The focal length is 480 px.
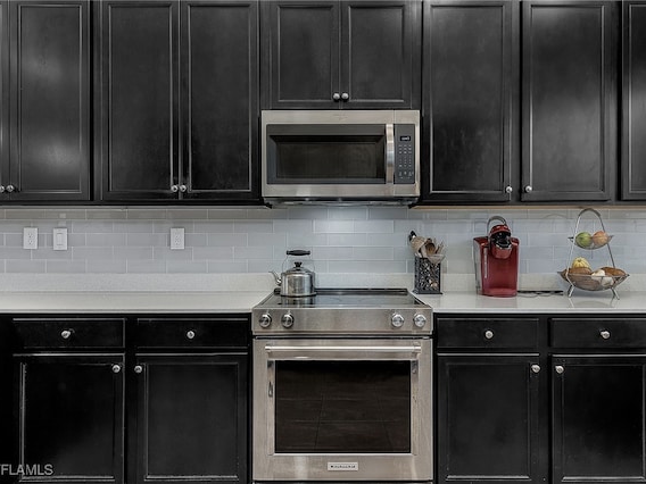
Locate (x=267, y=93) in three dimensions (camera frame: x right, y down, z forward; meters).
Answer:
(-0.27, -0.73, 2.39)

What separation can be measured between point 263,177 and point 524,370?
148 cm

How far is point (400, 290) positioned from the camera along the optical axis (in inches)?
105

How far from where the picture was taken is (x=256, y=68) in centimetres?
239

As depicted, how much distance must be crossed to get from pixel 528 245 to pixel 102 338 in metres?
2.23

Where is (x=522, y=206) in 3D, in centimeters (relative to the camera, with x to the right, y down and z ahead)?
(100, -18, 240)

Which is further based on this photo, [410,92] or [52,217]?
[52,217]

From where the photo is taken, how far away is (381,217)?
8.98ft

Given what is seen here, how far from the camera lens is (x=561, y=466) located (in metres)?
2.05

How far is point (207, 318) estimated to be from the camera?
2.13m

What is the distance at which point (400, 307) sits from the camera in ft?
6.82

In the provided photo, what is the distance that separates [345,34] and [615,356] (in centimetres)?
192

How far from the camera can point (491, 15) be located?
7.73 ft

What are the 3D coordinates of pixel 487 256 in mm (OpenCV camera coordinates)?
(852, 74, 2481)

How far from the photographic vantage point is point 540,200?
2.34 meters

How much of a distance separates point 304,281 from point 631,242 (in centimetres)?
186

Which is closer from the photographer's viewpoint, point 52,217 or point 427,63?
point 427,63

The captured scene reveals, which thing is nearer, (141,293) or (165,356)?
(165,356)

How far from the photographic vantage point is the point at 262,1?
94.3 inches

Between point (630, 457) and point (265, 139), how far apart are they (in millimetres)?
2164

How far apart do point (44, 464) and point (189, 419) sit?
663mm
